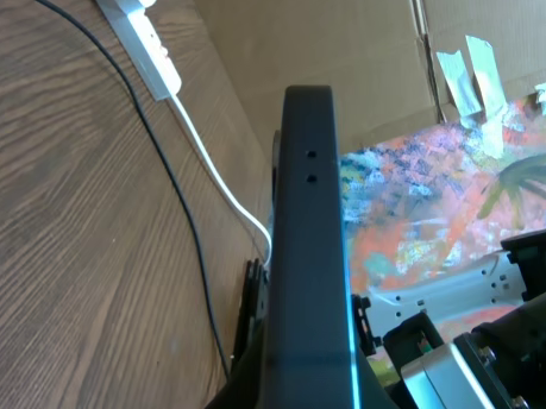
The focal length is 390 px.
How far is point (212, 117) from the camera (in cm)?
68.1
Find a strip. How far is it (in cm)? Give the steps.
Pixel: (450, 60)
Edges: (448, 53), (470, 114)
Apparent span = √((470 − 448)² + (114 − 53)²) = 65 px
True span ≈ 16.0 cm
Distance from the camera = focal length × true span ÷ apparent span = 390 × 16.0 ÷ 65 = 96.0 cm
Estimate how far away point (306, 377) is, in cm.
6.3
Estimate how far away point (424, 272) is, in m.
1.23
